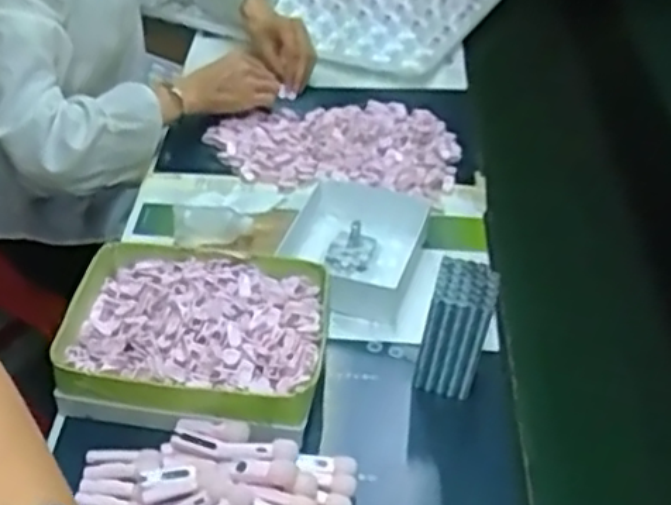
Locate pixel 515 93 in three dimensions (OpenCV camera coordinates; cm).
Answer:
(22.2, -19.8, 114.7)

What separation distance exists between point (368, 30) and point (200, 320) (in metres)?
0.716

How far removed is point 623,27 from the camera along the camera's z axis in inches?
51.54

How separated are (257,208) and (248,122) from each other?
159mm

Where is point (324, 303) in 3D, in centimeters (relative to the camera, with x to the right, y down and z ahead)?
(-1.1, 5.1, 82.5)

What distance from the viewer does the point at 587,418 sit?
85.1cm

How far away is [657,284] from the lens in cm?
88.7

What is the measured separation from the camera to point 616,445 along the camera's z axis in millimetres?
817

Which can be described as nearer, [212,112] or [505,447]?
[505,447]

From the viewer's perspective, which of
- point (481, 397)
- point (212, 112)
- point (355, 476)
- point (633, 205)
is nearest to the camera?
point (355, 476)

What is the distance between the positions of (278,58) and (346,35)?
151 mm

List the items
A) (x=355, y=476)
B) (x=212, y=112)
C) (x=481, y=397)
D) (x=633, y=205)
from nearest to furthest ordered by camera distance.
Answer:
1. (x=355, y=476)
2. (x=481, y=397)
3. (x=633, y=205)
4. (x=212, y=112)

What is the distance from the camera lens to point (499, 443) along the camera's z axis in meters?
0.736

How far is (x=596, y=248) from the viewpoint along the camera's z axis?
0.937m

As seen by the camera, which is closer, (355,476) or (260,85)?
(355,476)

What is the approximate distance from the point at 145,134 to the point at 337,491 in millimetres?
562

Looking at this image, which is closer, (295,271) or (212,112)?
(295,271)

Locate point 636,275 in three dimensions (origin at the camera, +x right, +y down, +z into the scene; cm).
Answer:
(29.6, 2.7, 90.4)

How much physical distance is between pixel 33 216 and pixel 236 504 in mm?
689

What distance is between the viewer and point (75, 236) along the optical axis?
3.866 feet

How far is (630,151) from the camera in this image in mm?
947

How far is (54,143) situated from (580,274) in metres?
0.594

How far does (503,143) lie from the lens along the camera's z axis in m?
1.054
